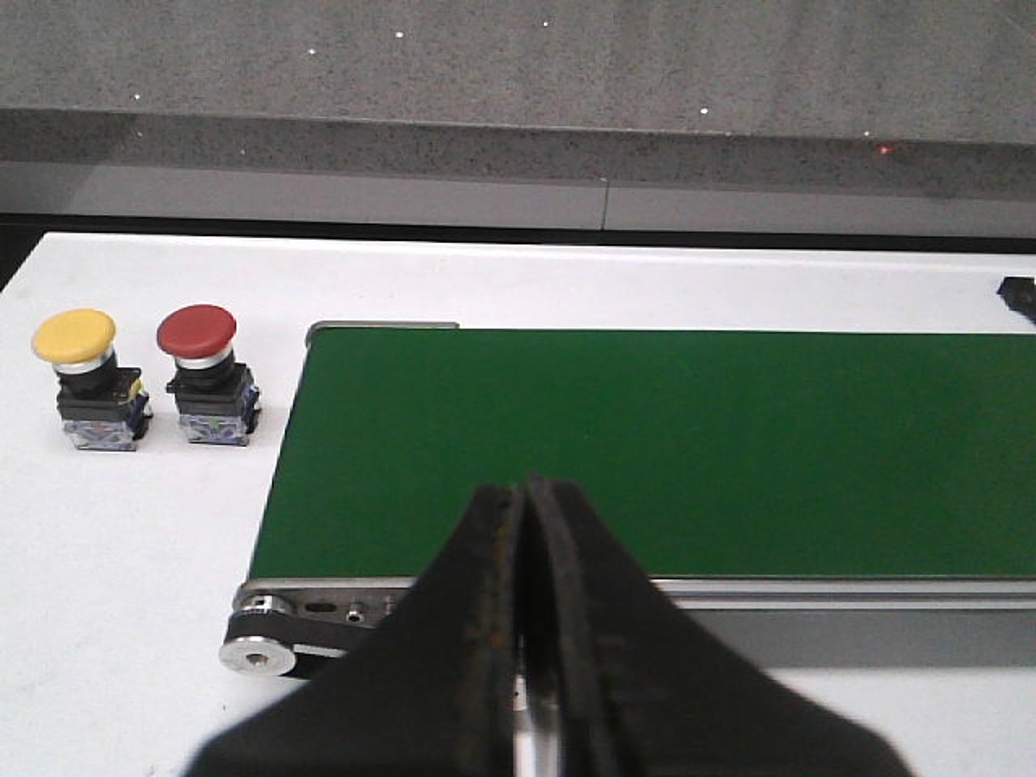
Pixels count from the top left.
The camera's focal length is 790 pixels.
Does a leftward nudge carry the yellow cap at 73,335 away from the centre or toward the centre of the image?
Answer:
Away from the centre
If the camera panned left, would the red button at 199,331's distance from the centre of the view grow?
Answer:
No
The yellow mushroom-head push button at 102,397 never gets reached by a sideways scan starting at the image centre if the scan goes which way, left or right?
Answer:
Right
